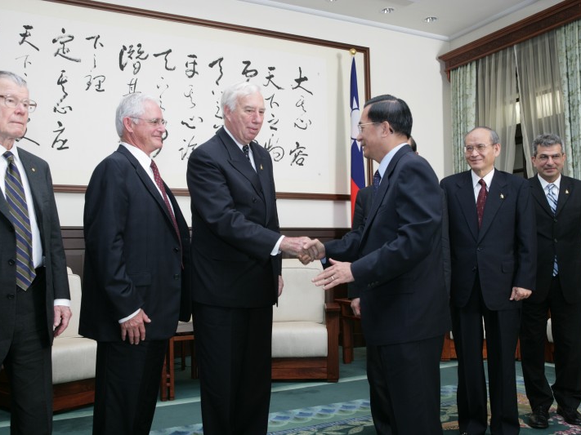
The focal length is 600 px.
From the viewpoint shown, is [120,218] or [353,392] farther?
[353,392]

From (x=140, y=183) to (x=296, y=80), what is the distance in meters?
3.48

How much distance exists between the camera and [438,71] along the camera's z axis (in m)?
6.21

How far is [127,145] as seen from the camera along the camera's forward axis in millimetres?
2299

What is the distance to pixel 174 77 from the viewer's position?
16.3 feet

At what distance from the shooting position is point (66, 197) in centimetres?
458

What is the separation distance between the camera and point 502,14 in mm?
5637

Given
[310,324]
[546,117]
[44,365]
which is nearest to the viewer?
[44,365]

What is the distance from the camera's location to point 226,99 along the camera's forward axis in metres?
2.35

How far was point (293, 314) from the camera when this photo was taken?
4590mm

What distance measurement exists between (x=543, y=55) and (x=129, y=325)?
15.0 feet

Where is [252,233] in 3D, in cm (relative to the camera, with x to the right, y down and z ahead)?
(-14, 6, 217)

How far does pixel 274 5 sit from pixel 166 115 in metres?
1.45

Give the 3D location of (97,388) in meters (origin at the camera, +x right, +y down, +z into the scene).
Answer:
(-0.69, 0.61, 2.14)

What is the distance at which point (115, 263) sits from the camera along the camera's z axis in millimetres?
2063

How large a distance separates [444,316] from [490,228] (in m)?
0.98

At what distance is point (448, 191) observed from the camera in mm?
2998

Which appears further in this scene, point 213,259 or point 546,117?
point 546,117

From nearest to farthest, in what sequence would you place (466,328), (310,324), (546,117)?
(466,328), (310,324), (546,117)

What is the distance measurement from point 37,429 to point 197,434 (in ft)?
4.15

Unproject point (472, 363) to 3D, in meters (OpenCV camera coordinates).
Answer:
(0.86, 0.69, 2.84)

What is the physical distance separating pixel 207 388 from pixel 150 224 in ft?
2.16
